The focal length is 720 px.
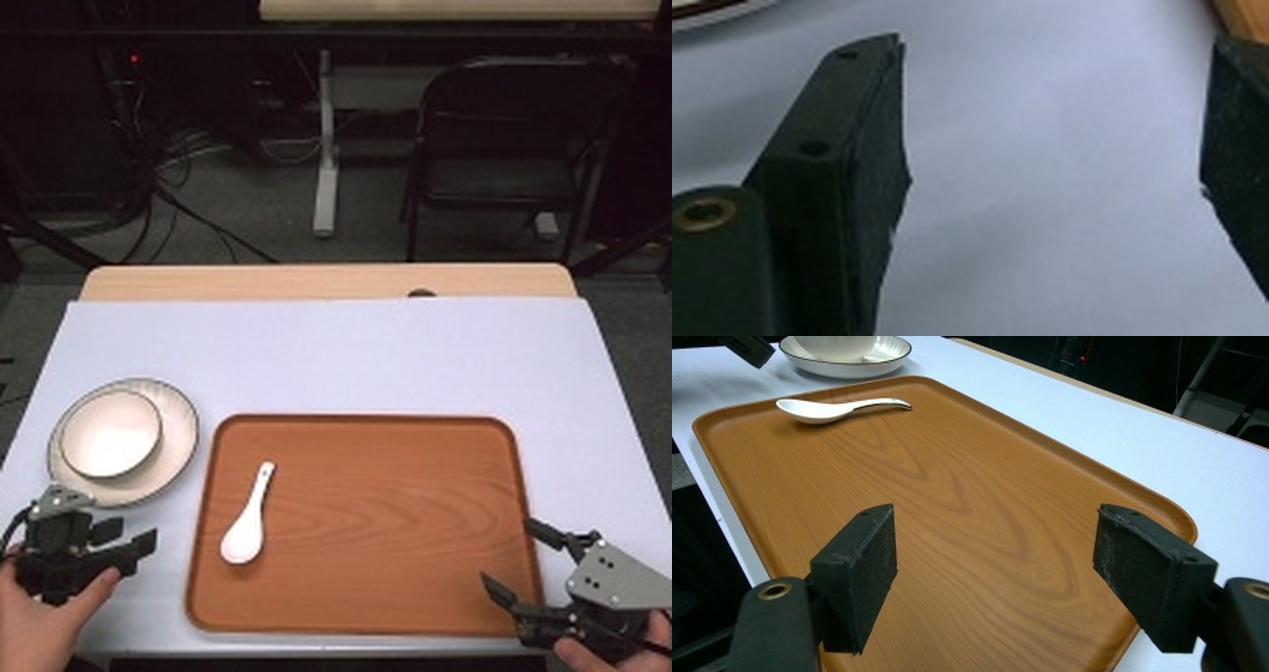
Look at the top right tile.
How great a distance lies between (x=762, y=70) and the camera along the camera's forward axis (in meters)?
0.132

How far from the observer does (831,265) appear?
3.04 inches

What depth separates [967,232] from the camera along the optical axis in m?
0.131

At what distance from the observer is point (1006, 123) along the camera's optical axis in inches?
5.41

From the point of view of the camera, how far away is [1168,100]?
0.477ft

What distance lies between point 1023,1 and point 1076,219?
4.6 cm

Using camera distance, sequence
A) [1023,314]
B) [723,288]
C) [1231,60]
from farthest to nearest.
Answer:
1. [1023,314]
2. [1231,60]
3. [723,288]

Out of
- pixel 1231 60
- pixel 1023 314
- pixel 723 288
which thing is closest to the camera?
pixel 723 288

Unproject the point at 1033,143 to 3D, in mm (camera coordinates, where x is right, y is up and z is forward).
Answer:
(12, 5, 137)

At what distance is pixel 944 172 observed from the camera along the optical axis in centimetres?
13.3

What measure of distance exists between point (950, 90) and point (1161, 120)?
0.043 m

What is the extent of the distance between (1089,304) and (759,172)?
7.5 cm

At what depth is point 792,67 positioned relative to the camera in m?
0.133

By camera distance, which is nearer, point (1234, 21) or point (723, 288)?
point (723, 288)

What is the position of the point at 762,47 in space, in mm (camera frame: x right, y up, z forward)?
(-38, 23, 133)

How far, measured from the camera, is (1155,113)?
5.66 inches

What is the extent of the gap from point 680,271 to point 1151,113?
10.2 centimetres

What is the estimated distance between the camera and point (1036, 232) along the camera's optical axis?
0.435 ft

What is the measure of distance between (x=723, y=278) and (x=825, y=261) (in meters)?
0.015

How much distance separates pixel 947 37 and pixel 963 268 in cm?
4.5

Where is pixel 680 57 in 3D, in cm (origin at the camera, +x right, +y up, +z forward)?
(-5.2, 2.0, 13.0)

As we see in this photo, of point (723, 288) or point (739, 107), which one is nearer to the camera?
point (723, 288)
